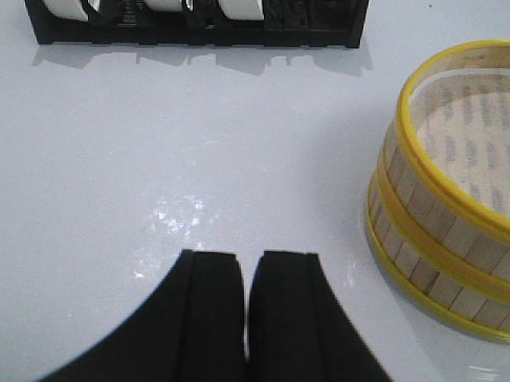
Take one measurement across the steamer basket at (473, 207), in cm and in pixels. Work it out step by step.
Physical size ≈ 22.4 cm
Edge pixels: (474, 42), (474, 332)
Size in the image = 332 − 42 = 290 px
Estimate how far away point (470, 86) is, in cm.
43.3
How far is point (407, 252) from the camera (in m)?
0.40
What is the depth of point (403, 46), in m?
0.65
